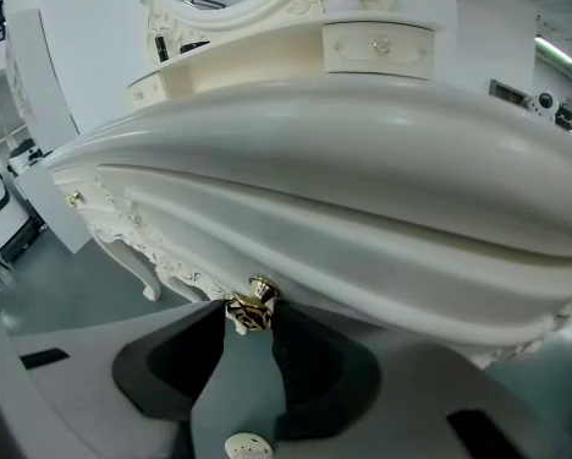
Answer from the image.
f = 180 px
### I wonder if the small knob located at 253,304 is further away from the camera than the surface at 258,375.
No

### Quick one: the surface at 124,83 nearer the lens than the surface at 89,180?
No

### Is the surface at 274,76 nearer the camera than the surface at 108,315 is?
Yes

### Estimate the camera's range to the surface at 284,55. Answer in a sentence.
It's 27.6 cm away.

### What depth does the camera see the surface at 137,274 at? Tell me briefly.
About 60.5 cm.

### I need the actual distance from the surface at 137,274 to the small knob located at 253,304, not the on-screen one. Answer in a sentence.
I'd say 78.5 cm.

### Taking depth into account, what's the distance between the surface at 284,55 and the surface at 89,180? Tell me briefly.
Best guess: 41.4 cm.

